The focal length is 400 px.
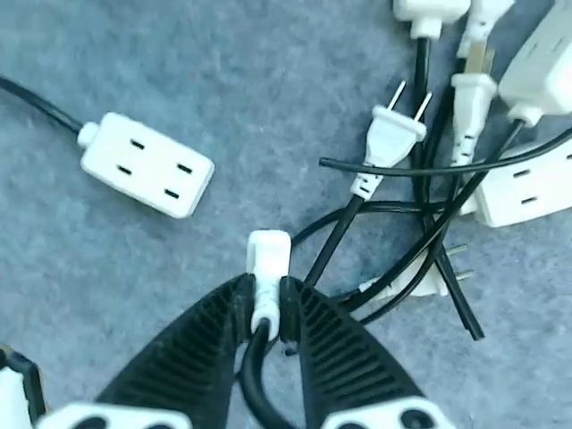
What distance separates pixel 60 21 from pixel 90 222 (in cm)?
9.2

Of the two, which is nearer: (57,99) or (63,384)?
(57,99)

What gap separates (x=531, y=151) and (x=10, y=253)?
244 millimetres

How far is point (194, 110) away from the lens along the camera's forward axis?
0.608ft

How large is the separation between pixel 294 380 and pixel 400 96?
0.149 metres

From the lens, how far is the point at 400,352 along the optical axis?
0.205 m

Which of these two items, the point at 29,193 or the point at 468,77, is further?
the point at 29,193

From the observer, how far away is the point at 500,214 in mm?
170

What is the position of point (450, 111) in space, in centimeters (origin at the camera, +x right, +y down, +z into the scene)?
(6.7, -4.5, 17.7)

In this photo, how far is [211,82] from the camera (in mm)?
183

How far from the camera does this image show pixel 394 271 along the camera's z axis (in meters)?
0.182

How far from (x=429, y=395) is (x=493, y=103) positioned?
0.479 feet

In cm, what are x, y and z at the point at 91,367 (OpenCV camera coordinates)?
(-10.7, 8.0, 21.1)

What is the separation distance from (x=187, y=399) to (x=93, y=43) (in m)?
0.167

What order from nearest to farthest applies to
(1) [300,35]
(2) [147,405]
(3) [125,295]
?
(2) [147,405]
(1) [300,35]
(3) [125,295]

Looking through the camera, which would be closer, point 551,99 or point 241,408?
point 551,99

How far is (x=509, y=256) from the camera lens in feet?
0.633

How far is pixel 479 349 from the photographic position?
7.97 inches

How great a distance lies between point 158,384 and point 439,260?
0.136 meters

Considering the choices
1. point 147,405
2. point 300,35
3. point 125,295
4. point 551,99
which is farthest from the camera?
point 125,295

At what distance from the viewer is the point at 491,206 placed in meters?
0.170

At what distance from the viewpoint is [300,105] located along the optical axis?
0.184 metres

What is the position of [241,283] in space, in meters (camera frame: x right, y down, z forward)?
(-0.017, 0.021, 0.124)
